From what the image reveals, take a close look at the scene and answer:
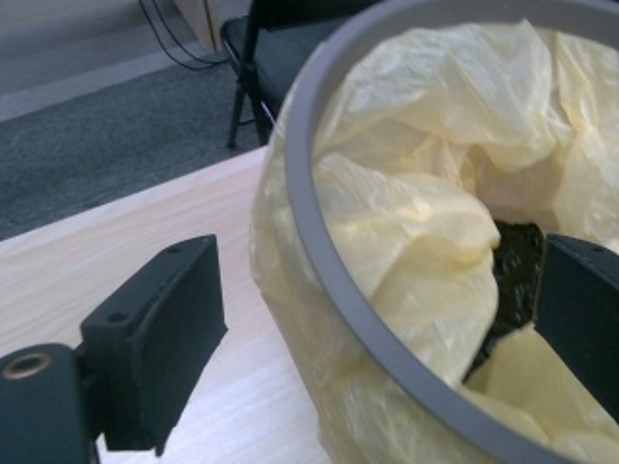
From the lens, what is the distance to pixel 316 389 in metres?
0.133

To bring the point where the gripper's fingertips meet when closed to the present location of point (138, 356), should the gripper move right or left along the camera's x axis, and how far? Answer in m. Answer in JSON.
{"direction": "left", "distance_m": 0.044}

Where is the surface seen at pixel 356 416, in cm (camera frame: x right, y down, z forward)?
(1.3, 5.0, 11.2)

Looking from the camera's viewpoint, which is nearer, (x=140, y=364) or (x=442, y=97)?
(x=140, y=364)

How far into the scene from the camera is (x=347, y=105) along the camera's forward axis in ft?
0.561

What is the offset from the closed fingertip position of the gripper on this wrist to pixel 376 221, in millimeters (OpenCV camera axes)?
(5, -11, 28)

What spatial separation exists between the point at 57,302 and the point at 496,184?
0.369 metres

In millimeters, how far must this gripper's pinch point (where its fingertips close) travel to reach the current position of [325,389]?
43

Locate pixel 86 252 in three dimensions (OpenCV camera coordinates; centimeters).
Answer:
(-20.8, 1.9, 40.6)

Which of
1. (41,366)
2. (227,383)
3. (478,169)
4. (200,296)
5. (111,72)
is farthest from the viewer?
(111,72)

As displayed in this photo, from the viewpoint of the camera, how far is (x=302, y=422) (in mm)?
330

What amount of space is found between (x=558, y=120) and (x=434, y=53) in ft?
0.235

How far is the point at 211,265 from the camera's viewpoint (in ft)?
0.315

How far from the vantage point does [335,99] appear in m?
0.169

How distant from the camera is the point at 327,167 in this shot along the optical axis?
6.22 inches

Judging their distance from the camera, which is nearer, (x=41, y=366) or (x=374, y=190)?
(x=41, y=366)

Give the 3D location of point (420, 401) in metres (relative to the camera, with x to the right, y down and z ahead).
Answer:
(0.026, 0.040, 0.097)

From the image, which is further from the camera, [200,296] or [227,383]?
[227,383]

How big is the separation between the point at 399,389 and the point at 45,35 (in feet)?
6.197

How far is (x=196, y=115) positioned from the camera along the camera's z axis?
1381 millimetres

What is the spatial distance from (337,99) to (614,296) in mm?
125

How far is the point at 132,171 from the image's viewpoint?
1263mm

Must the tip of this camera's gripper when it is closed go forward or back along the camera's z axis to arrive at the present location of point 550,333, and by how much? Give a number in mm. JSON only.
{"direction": "back", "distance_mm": 21}

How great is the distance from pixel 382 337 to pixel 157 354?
2.14 inches

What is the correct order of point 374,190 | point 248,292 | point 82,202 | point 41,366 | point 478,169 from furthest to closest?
point 82,202 → point 248,292 → point 478,169 → point 374,190 → point 41,366

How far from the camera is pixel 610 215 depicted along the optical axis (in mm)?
175

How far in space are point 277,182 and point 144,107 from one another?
1.417 meters
